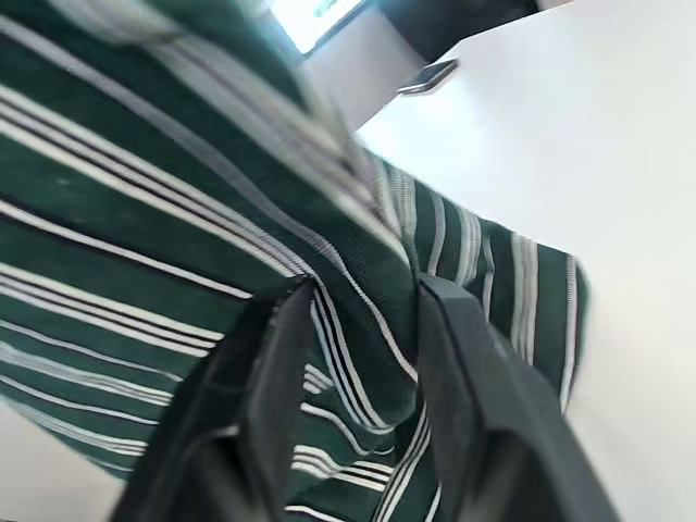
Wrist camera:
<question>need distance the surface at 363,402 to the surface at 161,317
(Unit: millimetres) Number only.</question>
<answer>74</answer>
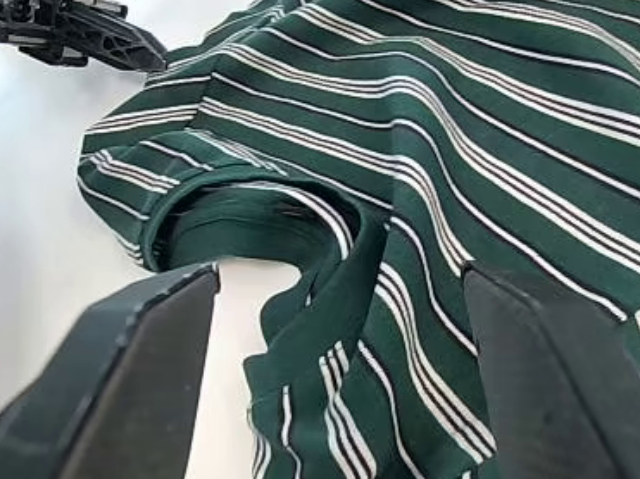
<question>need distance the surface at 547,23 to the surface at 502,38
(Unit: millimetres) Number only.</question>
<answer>20</answer>
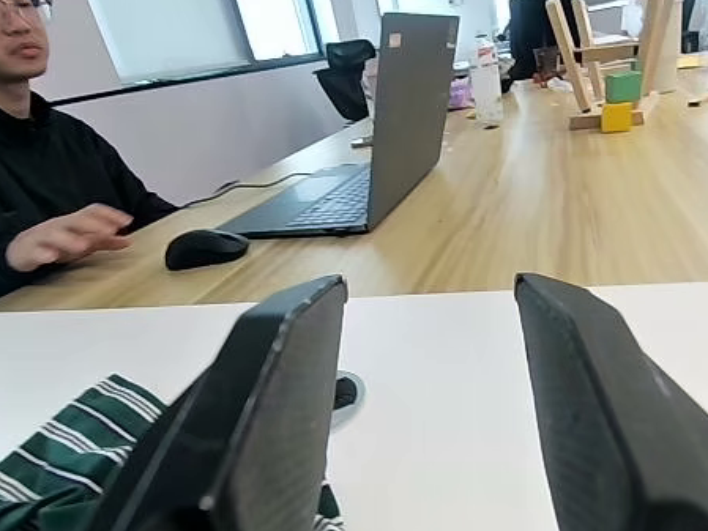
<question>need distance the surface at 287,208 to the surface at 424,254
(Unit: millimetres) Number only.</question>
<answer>331</answer>
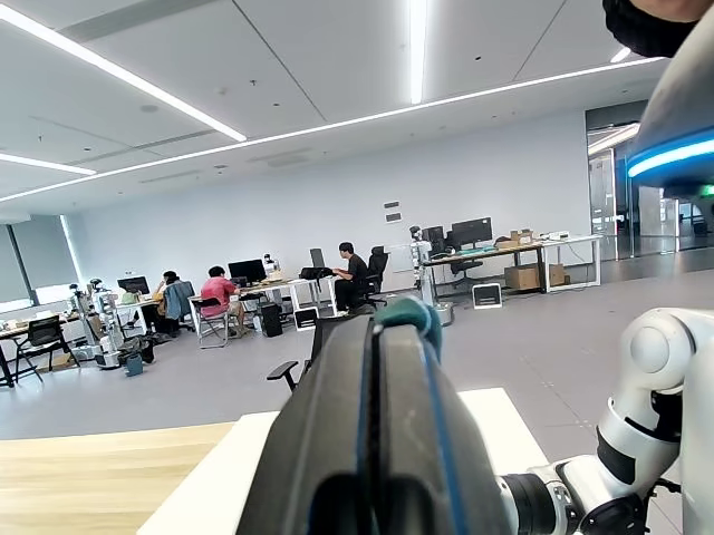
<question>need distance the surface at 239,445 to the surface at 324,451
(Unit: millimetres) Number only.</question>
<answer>802</answer>
